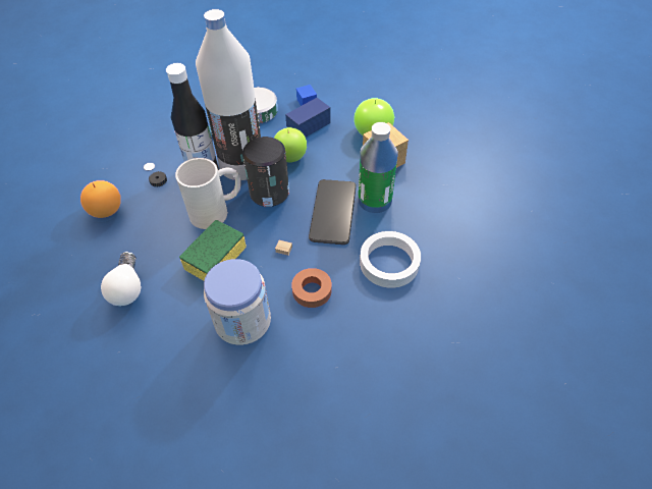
> How far does the phone located at column 332, row 212 lie from the point of view of this shot?
About 97.8 cm
> Estimate how far the sponge located at column 212, row 249 lies from the point at column 247, row 8 in the physical scene.
About 82.0 cm
> What distance separates the mug located at column 205, row 196 from the camera?
About 90.5 cm
